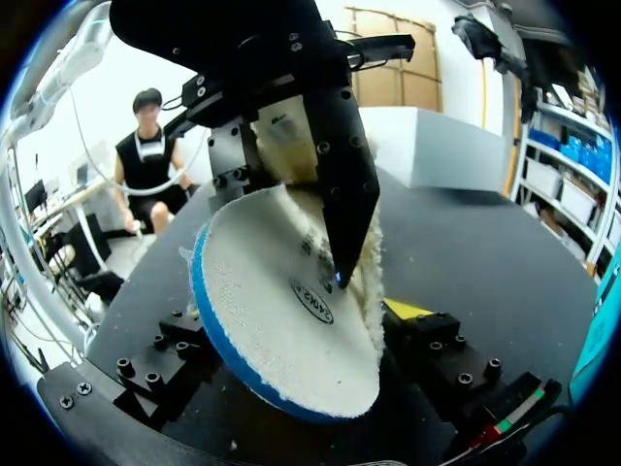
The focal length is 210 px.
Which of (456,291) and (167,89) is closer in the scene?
(456,291)

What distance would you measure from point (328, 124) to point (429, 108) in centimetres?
165.4

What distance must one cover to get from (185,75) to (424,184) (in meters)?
1.736

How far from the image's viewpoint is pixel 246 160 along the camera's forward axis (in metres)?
0.113

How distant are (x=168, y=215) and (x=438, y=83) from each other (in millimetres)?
2233

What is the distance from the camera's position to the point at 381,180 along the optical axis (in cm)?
36.0

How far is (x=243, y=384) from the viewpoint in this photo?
82 millimetres

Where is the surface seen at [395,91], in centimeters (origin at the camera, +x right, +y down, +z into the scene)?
(59.0, -97.4, 112.0)

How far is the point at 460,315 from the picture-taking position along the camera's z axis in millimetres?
109

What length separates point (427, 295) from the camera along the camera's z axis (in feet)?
0.427

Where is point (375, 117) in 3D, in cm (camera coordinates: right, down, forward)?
(15.0, -26.1, 41.1)

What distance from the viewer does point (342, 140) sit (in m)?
0.090

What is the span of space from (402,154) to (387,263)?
0.852ft

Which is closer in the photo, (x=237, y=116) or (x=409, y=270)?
(x=237, y=116)

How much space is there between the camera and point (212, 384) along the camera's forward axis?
0.079m

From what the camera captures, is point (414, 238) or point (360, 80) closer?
point (414, 238)

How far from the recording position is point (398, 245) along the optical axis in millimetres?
188
